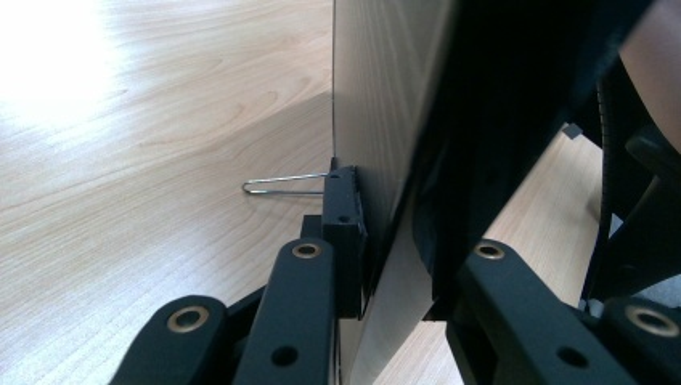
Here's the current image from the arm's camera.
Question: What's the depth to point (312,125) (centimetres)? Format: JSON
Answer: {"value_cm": 34.1}

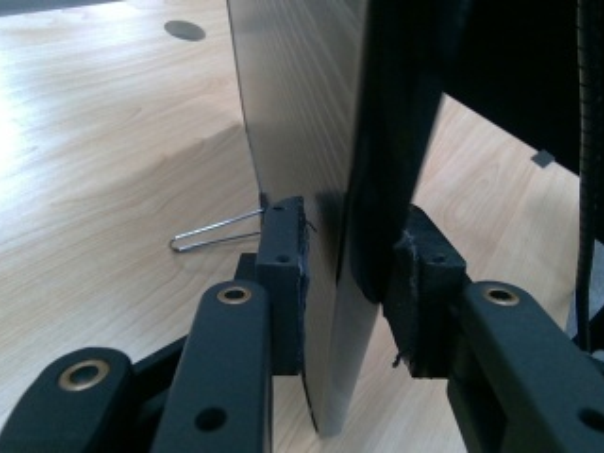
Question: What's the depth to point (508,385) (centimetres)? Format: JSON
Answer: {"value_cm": 5.6}

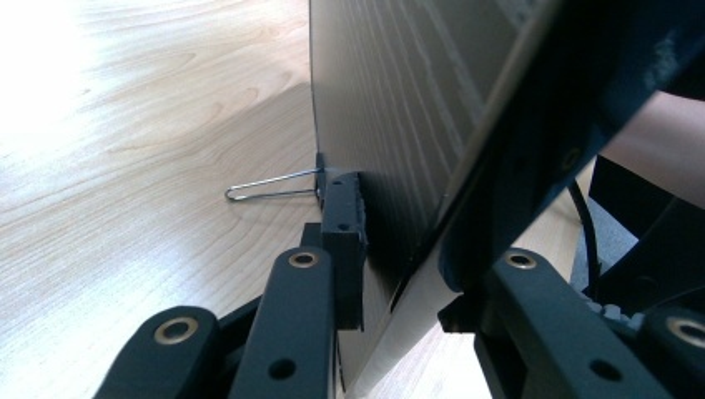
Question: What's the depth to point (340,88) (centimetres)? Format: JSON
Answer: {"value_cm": 17.3}

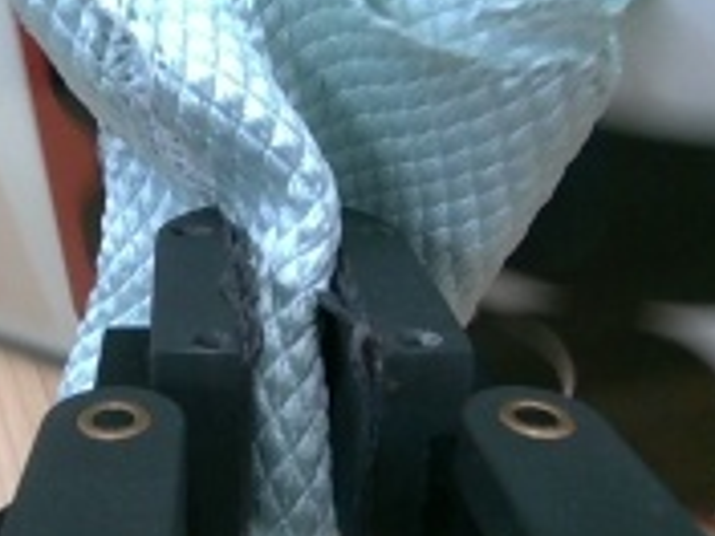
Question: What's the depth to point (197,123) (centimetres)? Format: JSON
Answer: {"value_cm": 8.5}

